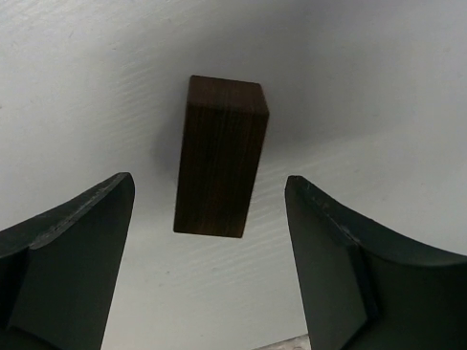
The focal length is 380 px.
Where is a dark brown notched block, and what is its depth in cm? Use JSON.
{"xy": [228, 114], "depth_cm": 12.7}
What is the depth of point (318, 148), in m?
0.17
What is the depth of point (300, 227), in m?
0.12
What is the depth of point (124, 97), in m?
0.16
